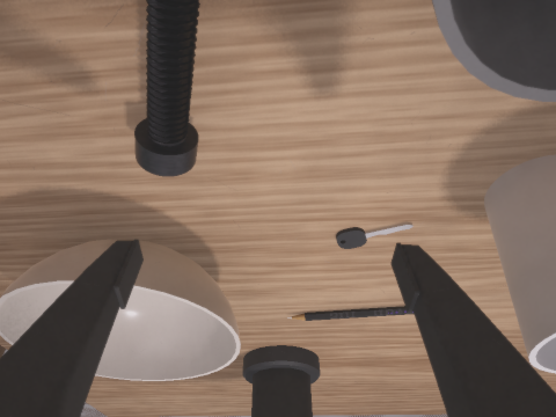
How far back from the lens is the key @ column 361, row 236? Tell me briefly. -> Roughly 10.8 inches.
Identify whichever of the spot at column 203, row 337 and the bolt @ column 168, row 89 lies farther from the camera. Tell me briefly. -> I think the spot at column 203, row 337.
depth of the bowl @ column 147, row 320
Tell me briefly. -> The bowl @ column 147, row 320 sits about 13.4 inches away.
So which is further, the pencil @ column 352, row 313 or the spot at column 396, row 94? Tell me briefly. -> That's the pencil @ column 352, row 313.
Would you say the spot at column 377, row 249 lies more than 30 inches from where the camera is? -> No
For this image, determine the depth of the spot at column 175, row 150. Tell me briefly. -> Close to 7.2 inches.
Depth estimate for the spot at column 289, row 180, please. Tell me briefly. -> It's roughly 9.3 inches from the lens.
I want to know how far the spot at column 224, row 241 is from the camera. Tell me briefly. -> Roughly 11.1 inches from the viewpoint.
